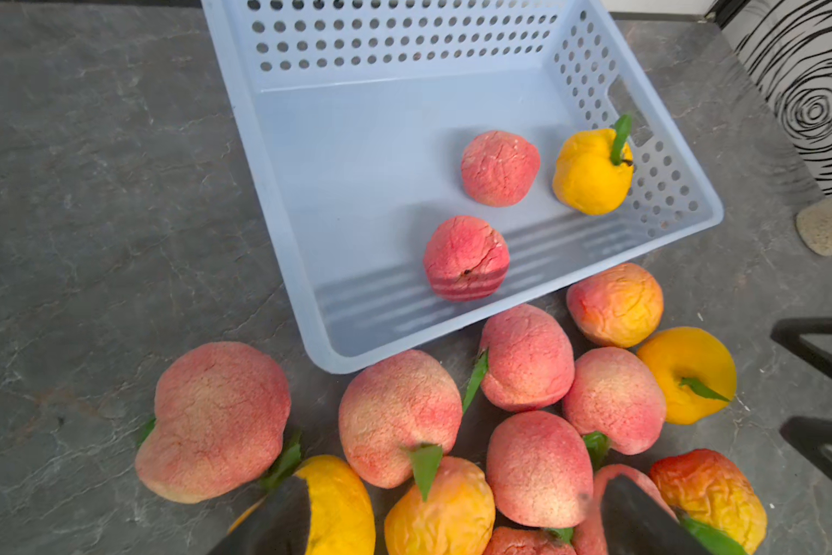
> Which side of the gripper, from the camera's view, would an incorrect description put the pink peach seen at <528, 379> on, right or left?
Left.
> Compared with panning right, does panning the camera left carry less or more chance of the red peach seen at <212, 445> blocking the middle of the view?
More.
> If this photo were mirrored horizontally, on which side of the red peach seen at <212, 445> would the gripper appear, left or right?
Left.
